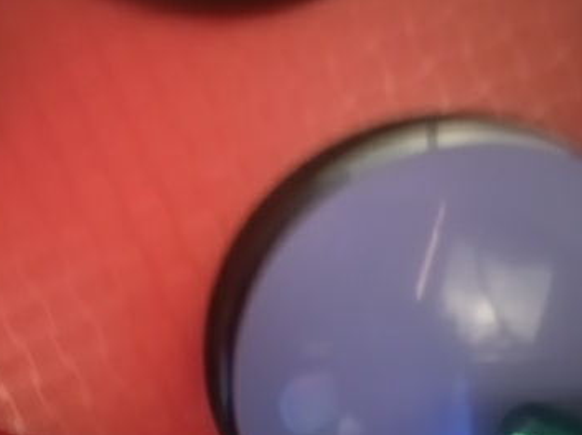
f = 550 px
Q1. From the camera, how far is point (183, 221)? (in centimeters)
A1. Its depth is about 10.7cm.

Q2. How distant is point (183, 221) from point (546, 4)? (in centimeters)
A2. 8.1cm or so.

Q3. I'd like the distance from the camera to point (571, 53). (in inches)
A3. Somewhere near 4.2in.

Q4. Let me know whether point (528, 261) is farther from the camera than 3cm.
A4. yep

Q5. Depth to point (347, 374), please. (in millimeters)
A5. Roughly 70mm.

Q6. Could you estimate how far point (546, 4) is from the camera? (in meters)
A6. That's 0.106m.

